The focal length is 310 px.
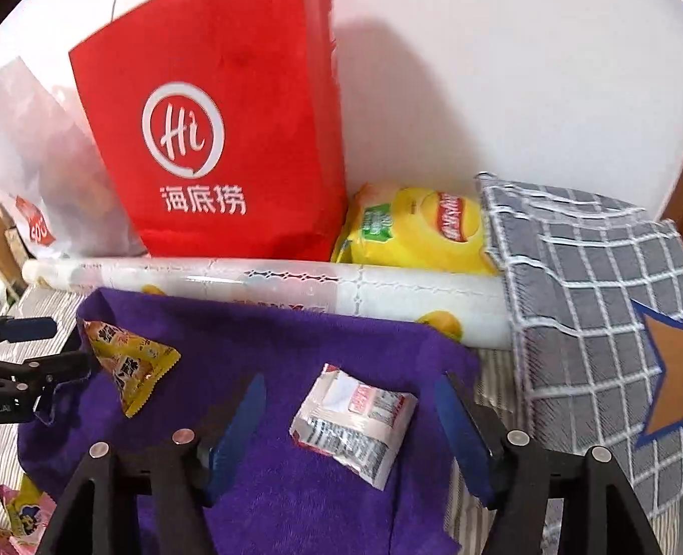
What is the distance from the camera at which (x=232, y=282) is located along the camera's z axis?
0.766 ft

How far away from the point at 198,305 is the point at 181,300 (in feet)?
0.06

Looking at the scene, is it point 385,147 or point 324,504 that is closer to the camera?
point 324,504

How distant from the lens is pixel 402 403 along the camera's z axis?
185mm

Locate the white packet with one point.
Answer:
(355, 421)

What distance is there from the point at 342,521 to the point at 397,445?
62 millimetres

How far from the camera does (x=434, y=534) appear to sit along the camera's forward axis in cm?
11.4

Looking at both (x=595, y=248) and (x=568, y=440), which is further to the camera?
(x=595, y=248)

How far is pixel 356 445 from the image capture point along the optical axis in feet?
0.55

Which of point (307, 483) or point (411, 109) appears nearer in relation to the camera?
point (307, 483)

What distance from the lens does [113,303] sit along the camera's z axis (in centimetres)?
25.0

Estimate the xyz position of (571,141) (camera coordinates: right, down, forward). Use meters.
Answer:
(0.252, -0.157, 0.248)

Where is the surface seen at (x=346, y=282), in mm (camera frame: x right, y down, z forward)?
(4, 4, 225)

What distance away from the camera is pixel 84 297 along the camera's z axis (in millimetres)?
272

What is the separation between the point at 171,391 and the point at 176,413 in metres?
0.02

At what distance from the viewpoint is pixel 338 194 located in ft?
0.94

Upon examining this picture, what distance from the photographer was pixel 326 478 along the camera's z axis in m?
0.17

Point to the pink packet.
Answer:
(45, 510)

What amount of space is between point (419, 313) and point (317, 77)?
0.575ft
